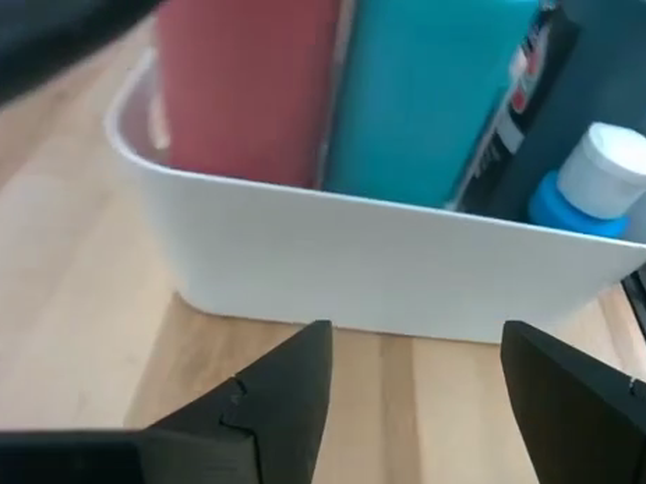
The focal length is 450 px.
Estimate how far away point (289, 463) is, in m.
0.070
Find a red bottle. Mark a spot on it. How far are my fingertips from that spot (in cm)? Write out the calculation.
Where the fingertips would meet: at (427, 334), depth ≈ 11.0 cm
Red bottle: at (250, 84), depth ≈ 12.5 cm
Ahead = object depth - fingertip depth = 12.5 - 11.0 = 1.5 cm
Right of the fingertips ≈ -4.7 cm
Down from the fingertips ≈ -6.6 cm
Total distance = √(ahead² + right² + down²) = √(1.5² + (-4.7)² + (-6.6)²) = 8.2 cm
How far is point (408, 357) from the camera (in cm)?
20.1
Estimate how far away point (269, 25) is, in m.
0.114
